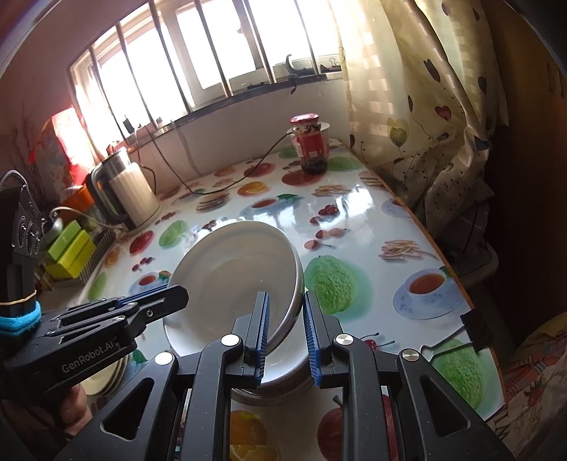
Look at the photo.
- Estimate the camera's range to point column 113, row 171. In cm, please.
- ~42.9 centimeters
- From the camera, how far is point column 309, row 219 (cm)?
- ~37.1 centimeters
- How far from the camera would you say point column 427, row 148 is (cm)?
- ~42.6 centimeters
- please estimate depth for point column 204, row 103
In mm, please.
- ~605 millimeters
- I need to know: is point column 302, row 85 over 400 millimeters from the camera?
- yes
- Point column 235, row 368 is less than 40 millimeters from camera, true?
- no
